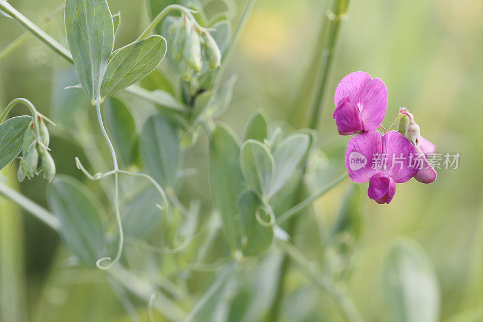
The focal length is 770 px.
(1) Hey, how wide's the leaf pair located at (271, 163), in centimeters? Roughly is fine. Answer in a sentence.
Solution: A grasp on the leaf pair located at (271, 163) requires a jaw opening of about 2 cm.
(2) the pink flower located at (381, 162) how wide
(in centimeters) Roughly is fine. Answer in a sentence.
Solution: A gripper closing on the pink flower located at (381, 162) needs an opening of about 2 cm.
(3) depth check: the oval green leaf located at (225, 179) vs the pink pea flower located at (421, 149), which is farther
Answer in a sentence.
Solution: Of the oval green leaf located at (225, 179) and the pink pea flower located at (421, 149), the camera is farther from the oval green leaf.
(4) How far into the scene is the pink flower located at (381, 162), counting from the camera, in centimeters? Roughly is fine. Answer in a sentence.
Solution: From where the picture was taken, the pink flower located at (381, 162) is about 20 cm away.
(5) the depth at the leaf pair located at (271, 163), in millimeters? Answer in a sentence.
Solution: The leaf pair located at (271, 163) has a depth from the camera of 230 mm.
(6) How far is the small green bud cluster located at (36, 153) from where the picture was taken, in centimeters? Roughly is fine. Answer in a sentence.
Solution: The depth of the small green bud cluster located at (36, 153) is 20 cm.
